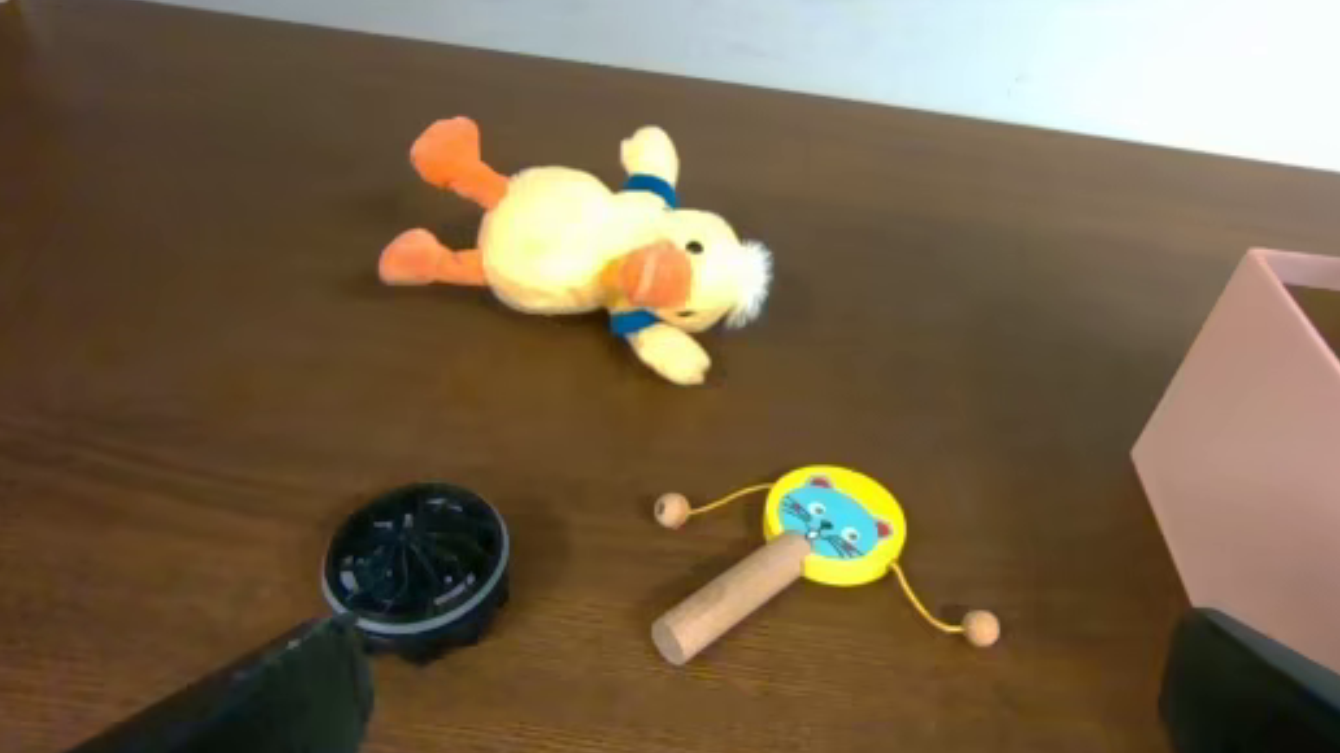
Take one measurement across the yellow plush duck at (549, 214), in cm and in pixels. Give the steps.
True size ≈ 15.3 cm
Edges: (415, 168), (766, 290)
Apparent size = √((766 - 415)² + (290 - 168)²) = 372 px
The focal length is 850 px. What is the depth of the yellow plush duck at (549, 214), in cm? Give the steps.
Depth = focal length × true size / apparent size = 850 × 15.3 / 372 = 35.0 cm
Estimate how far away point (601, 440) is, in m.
0.319
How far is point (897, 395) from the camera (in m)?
0.360
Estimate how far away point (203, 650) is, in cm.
23.7
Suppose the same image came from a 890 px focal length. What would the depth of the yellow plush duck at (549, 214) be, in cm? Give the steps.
Depth = focal length × true size / apparent size = 890 × 15.3 / 372 = 36.6 cm
